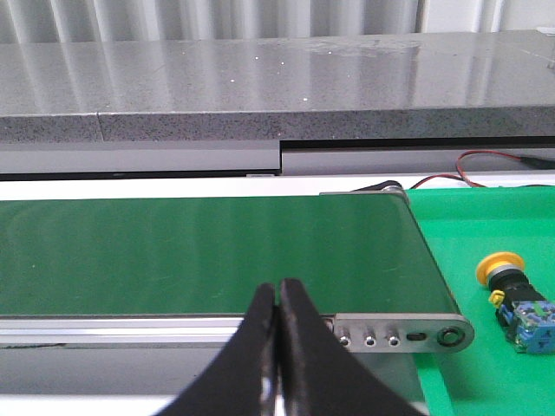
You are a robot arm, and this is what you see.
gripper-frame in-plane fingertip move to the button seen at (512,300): right 17 cm / down 11 cm
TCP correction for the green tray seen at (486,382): right 14 cm / down 15 cm
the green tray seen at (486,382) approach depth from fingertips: 13 cm
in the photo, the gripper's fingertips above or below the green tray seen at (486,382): above
